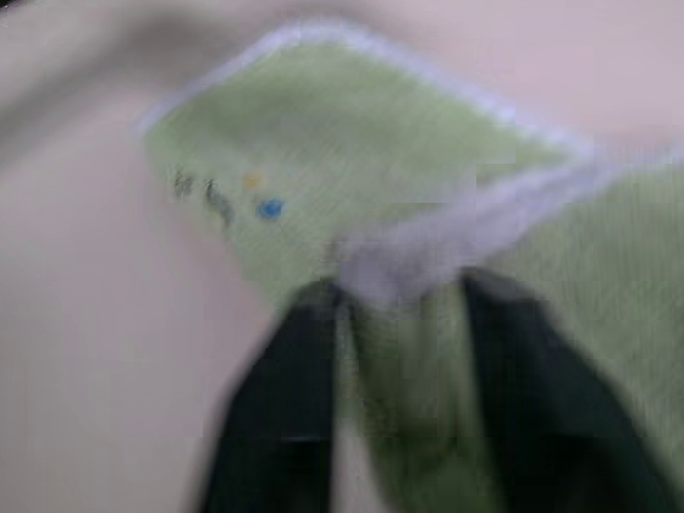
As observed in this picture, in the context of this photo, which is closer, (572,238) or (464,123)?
(572,238)

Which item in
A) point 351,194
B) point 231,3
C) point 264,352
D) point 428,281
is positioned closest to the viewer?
point 264,352

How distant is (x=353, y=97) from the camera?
0.644 feet

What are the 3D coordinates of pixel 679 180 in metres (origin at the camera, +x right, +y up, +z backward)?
(0.091, 0.021, -0.128)

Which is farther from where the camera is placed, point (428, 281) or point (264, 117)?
point (264, 117)

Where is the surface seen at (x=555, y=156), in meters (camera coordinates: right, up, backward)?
(0.065, 0.031, -0.146)

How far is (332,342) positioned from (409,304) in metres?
0.030

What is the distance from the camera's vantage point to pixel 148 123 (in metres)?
0.225

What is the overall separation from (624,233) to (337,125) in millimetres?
108

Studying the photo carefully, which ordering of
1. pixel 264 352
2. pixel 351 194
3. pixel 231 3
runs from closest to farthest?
pixel 264 352, pixel 351 194, pixel 231 3

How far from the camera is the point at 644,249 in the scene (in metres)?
0.116

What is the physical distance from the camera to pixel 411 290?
0.103m

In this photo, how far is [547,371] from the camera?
6.6 cm

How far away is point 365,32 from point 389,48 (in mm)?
25

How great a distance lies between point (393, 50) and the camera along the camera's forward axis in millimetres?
217

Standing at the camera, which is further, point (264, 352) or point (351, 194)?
point (351, 194)

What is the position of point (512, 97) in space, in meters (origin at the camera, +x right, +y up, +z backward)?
(0.064, 0.059, -0.179)

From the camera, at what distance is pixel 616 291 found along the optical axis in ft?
0.367

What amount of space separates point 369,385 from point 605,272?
0.065 m

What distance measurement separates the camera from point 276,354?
73 millimetres

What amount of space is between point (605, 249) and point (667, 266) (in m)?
0.014

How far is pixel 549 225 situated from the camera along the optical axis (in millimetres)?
127
